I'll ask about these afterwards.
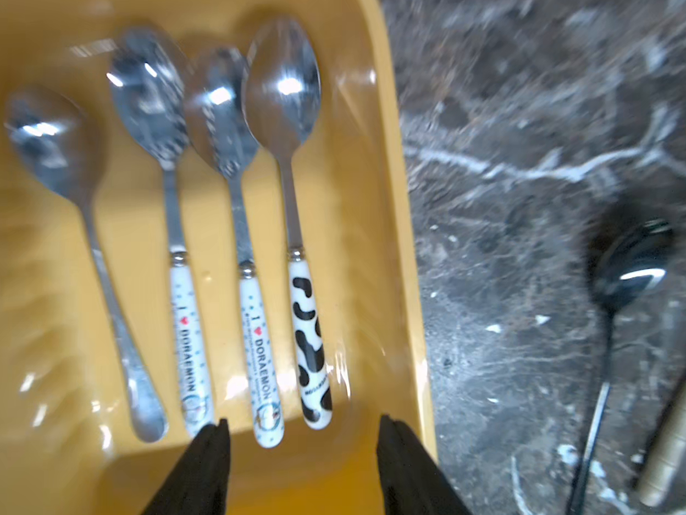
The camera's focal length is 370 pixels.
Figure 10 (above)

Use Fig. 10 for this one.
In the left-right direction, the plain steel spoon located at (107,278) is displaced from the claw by 9.2 cm left.
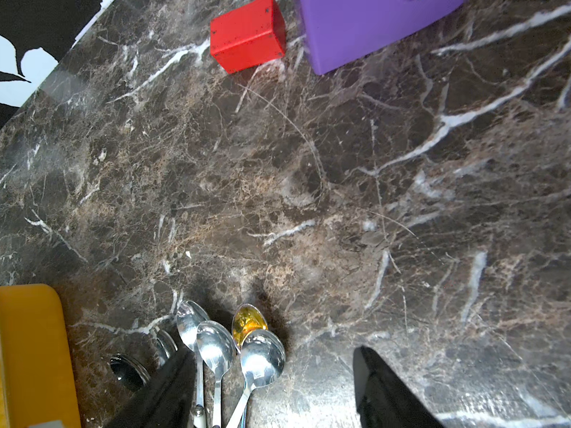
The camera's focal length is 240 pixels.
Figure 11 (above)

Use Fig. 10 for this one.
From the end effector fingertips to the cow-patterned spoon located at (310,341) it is 8.8 cm.
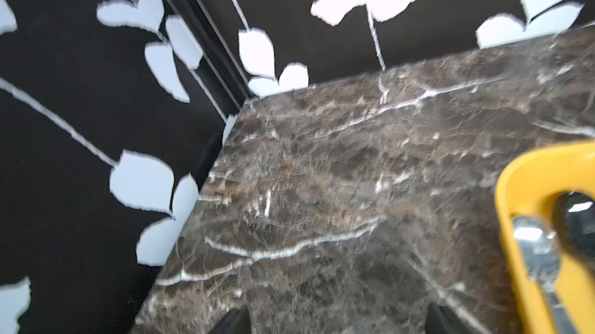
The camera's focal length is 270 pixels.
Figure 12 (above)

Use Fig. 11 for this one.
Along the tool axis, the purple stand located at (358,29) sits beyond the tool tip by 13.2 cm.
